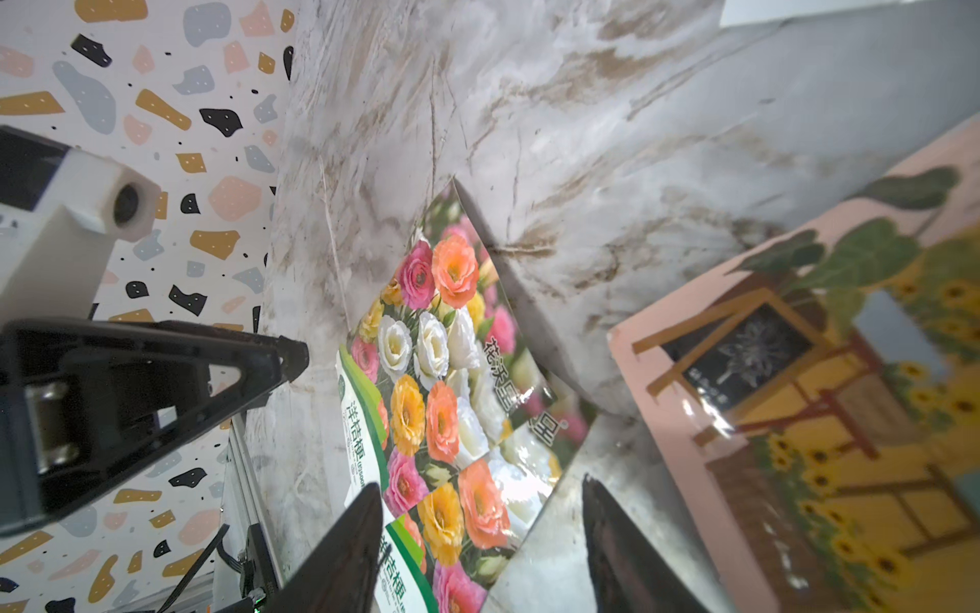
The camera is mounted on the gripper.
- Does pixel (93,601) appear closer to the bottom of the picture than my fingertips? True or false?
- true
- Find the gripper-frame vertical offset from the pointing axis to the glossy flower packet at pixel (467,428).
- 0.9 in down
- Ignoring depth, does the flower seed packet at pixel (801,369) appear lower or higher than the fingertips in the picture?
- higher
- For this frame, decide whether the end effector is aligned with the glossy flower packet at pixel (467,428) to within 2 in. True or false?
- true
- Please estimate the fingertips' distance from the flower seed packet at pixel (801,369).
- about 3.2 in
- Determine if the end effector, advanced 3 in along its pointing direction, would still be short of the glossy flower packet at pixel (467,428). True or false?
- false
